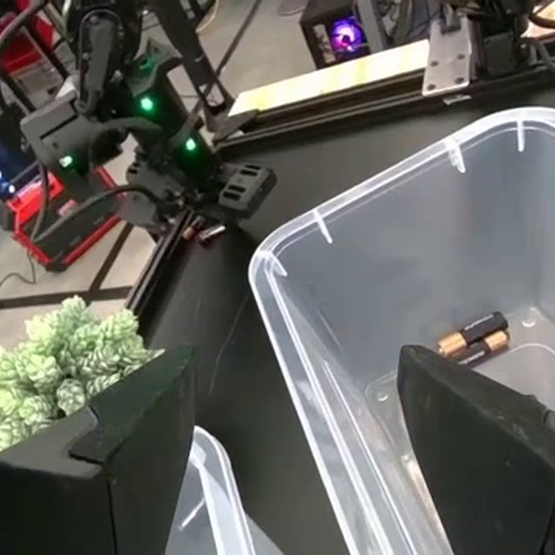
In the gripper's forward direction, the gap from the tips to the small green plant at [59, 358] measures 21.6 cm.
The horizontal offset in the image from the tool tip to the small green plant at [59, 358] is 15.0 cm to the left.
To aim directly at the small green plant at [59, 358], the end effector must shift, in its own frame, down.
